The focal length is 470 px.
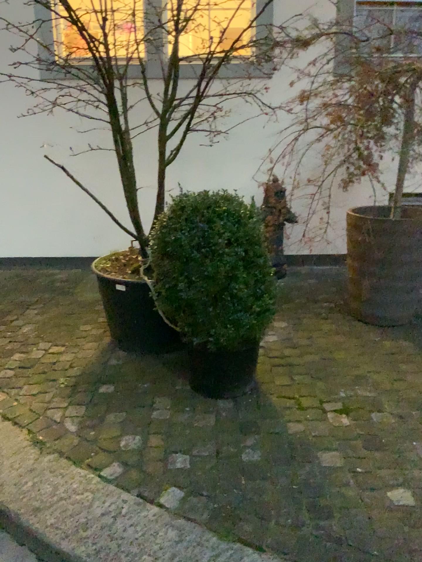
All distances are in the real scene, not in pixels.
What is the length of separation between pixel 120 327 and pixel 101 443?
34.3 inches

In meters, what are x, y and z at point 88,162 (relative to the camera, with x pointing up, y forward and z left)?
(1.05, 4.32, 1.13)

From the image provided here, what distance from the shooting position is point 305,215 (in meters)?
2.86

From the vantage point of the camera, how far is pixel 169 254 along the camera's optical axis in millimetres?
2113

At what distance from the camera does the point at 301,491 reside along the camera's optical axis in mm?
1725

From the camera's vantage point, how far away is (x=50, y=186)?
441 centimetres

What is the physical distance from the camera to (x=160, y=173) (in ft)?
8.06

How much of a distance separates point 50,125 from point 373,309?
3.18 meters

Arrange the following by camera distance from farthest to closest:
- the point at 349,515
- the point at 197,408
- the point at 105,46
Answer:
the point at 197,408, the point at 105,46, the point at 349,515

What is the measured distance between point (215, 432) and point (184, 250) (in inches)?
32.3

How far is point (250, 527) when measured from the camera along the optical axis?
158cm

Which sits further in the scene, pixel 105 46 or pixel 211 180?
pixel 211 180

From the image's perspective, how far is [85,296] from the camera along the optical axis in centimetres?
379

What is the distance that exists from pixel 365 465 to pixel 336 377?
0.69 m

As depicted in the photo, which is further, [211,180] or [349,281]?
[211,180]

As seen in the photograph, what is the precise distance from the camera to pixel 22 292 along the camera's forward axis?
3859 mm

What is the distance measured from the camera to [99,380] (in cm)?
251

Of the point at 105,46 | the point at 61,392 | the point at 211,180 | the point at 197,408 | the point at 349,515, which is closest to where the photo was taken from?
the point at 349,515

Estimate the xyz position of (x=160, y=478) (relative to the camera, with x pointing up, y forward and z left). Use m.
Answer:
(-0.79, 1.80, 0.19)

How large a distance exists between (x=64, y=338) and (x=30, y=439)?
1.04 metres

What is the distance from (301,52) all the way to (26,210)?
302 cm

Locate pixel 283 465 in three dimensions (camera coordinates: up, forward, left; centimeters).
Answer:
(-76, 186, -29)

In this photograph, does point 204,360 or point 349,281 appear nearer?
point 204,360
